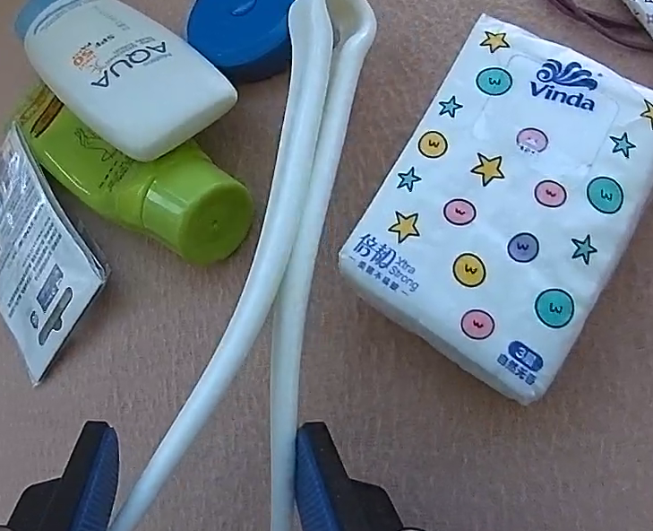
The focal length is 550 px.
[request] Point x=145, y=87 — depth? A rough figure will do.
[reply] Maybe 15 cm.
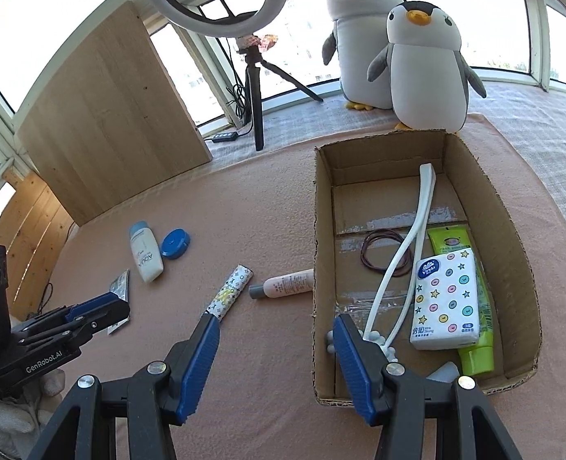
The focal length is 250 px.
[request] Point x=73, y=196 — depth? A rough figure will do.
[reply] Maybe 55 cm.
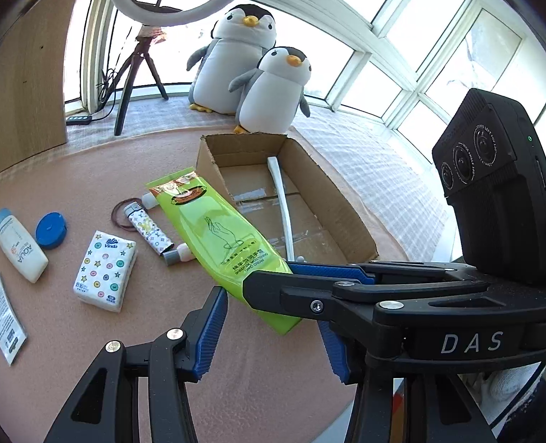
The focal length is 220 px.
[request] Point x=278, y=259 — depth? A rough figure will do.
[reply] Maybe 13 cm.
